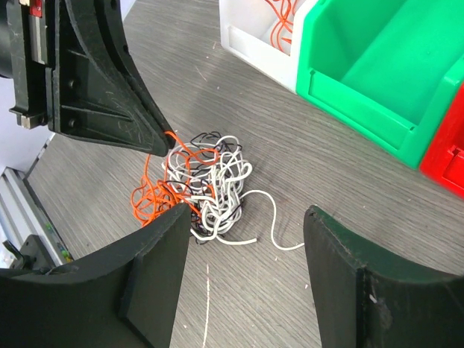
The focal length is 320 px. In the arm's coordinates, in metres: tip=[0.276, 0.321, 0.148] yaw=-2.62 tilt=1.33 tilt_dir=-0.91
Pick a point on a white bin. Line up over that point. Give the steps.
White bin: pixel (249, 19)
Where the gripper would land: (331, 254)
Gap right in the image ≈ -0.049 m
Gap up in the image ≈ 0.242 m
Image right, in the arm's axes = (cos(yaw), sin(yaw)) = (cos(-2.62), sin(-2.62)) = (-0.867, -0.498)
Image up, in the arm's axes = (-sin(yaw), cos(yaw)) = (0.498, -0.867)
Move = gap right × image right + gap up × image up = -0.049 × (-0.867, -0.498) + 0.242 × (0.498, -0.867) = (0.163, -0.185) m
Goal = tip + move = (0.276, 0.321) + (0.163, -0.185) = (0.439, 0.136) m
Length of the move = √(0.163² + (-0.185)²) = 0.247 m
Already lined up (within 0.02 m)? 0.247 ≥ 0.02, so no
